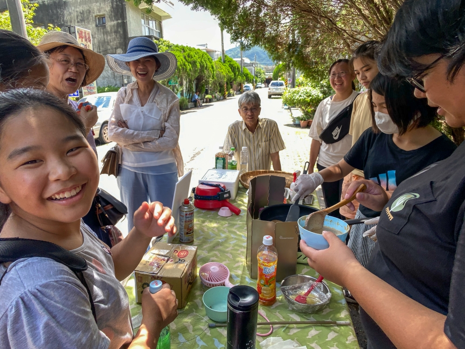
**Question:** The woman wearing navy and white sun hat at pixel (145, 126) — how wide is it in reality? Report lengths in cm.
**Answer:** About 40 centimeters, judging by the image.

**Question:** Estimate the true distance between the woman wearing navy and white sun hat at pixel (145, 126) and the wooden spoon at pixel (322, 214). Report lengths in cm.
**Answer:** Best guess: 123 centimeters.

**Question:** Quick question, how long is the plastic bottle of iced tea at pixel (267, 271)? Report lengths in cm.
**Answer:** around 21 centimeters

